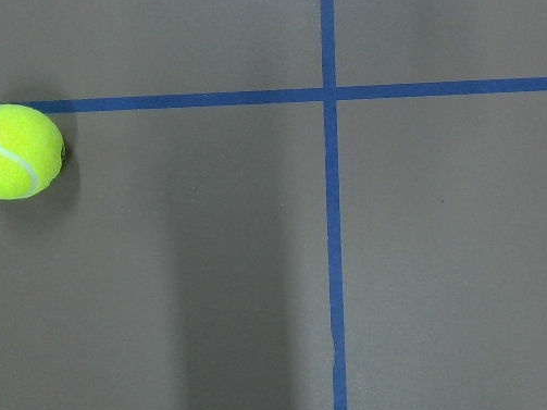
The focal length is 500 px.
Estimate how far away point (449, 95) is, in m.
0.38
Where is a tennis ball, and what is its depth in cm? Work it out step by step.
Position in the image: (19, 144)
Opposite edges: (19, 106), (19, 198)
Span in pixels = 198 - 106 = 92 px
Real span ≈ 6.4 cm
Distance from the camera = focal length · real span / span in pixels = 500 · 6.4 / 92 = 34.8 cm
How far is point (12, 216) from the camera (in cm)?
39.3
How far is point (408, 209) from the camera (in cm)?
37.6
